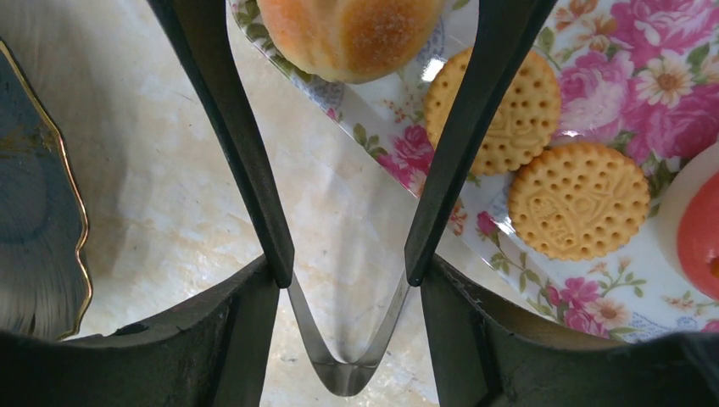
If the bun at x=348, y=40 stays put, which way does the gold-rimmed scalloped plate at x=46, y=286 go to reach it, right or left?
right
To reach where the gold-rimmed scalloped plate at x=46, y=286 sits, must the bun at x=348, y=40 move closer to the camera or farther from the camera?
farther
In the picture, does the path from the bun at x=348, y=40 to the gold-rimmed scalloped plate at x=46, y=286 go down or up?
down
